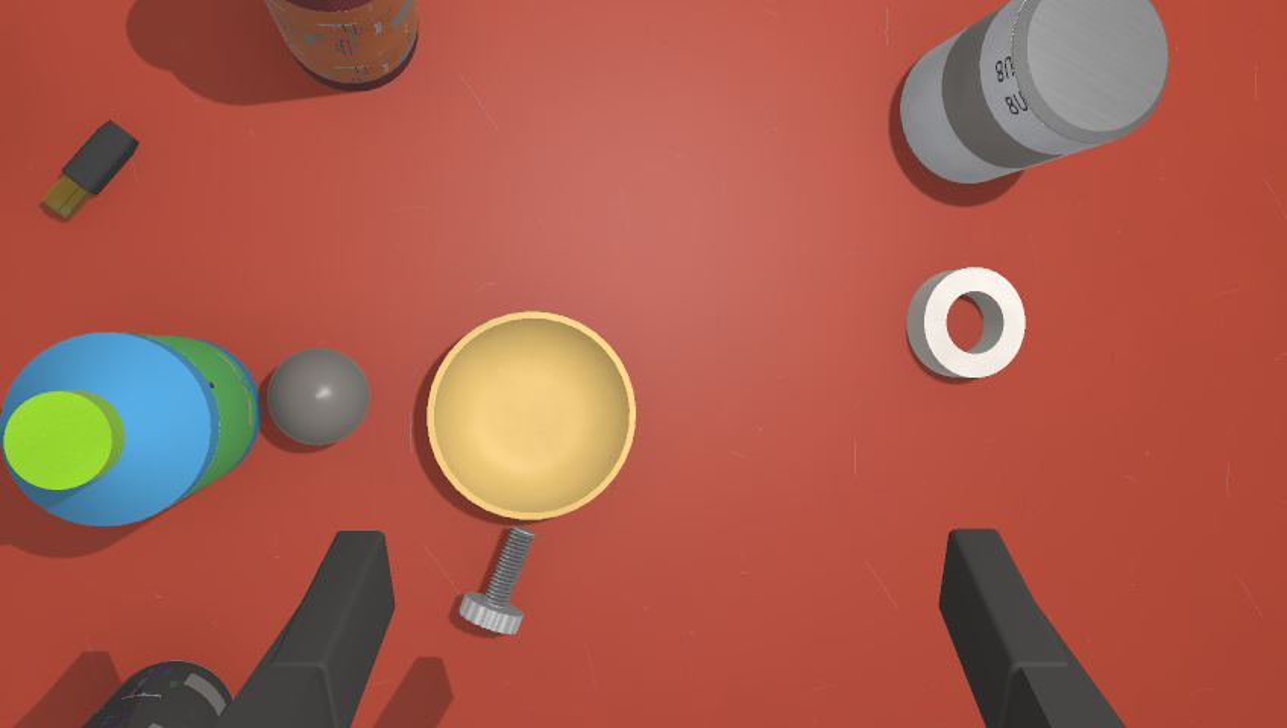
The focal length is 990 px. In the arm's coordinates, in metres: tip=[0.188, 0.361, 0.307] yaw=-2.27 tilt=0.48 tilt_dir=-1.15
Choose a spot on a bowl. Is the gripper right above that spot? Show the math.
Bowl: at (531, 416)
Going straight down, the gripper lands at: (524, 434)
Offset right in the picture ≈ 0.004 m
Offset up in the picture ≈ 0.008 m
Picture right, in the arm's axes = (cos(yaw), sin(yaw)) = (cos(-2.27), sin(-2.27)) = (-0.644, -0.765)
Picture up, in the arm's axes = (-sin(yaw), cos(yaw)) = (0.765, -0.644)
Move = offset right × picture right + offset up × picture up = 0.004 × (-0.644, -0.765) + 0.008 × (0.765, -0.644) = (0.004, -0.008) m
New position = tip + move = (0.188, 0.361) + (0.004, -0.008) = (0.192, 0.353) m
Distance to move = √(0.004² + (-0.008)²) = 0.009 m
Lined up (within 0.02 m)? 0.009 < 0.02, so yes
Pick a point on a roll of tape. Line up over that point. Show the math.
Roll of tape: at (996, 322)
Going straight down, the gripper lands at: (524, 434)
Offset right in the picture ≈ 0.242 m
Offset up in the picture ≈ 0.054 m
Picture right, in the arm's axes = (cos(yaw), sin(yaw)) = (cos(-2.27), sin(-2.27)) = (-0.644, -0.765)
Picture up, in the arm's axes = (-sin(yaw), cos(yaw)) = (0.765, -0.644)
Move = offset right × picture right + offset up × picture up = 0.242 × (-0.644, -0.765) + 0.054 × (0.765, -0.644) = (-0.115, -0.220) m
New position = tip + move = (0.188, 0.361) + (-0.115, -0.220) = (0.073, 0.141) m
Distance to move = √((-0.115)² + (-0.220)²) = 0.248 m
Lined up already (within 0.02 m)? 0.248 ≥ 0.02, so no
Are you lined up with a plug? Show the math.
Plug: at (91, 169)
Going straight down, the gripper lands at: (524, 434)
Offset right in the picture ≈ -0.185 m
Offset up in the picture ≈ 0.117 m
Picture right, in the arm's axes = (cos(yaw), sin(yaw)) = (cos(-2.27), sin(-2.27)) = (-0.644, -0.765)
Picture up, in the arm's axes = (-sin(yaw), cos(yaw)) = (0.765, -0.644)
Move = offset right × picture right + offset up × picture up = -0.185 × (-0.644, -0.765) + 0.117 × (0.765, -0.644) = (0.209, 0.066) m
New position = tip + move = (0.188, 0.361) + (0.209, 0.066) = (0.397, 0.427) m
Distance to move = √(0.209² + 0.066²) = 0.219 m
Lined up (within 0.02 m)? 0.219 ≥ 0.02, so no
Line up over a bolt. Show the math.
Bolt: at (501, 589)
Going straight down, the gripper lands at: (524, 434)
Offset right in the picture ≈ -0.012 m
Offset up in the picture ≈ -0.070 m
Picture right, in the arm's axes = (cos(yaw), sin(yaw)) = (cos(-2.27), sin(-2.27)) = (-0.644, -0.765)
Picture up, in the arm's axes = (-sin(yaw), cos(yaw)) = (0.765, -0.644)
Move = offset right × picture right + offset up × picture up = -0.012 × (-0.644, -0.765) + (-0.070) × (0.765, -0.644) = (-0.046, 0.054) m
New position = tip + move = (0.188, 0.361) + (-0.046, 0.054) = (0.142, 0.415) m
Distance to move = √((-0.046)² + 0.054²) = 0.071 m
Lined up already (within 0.02 m)? 0.071 ≥ 0.02, so no
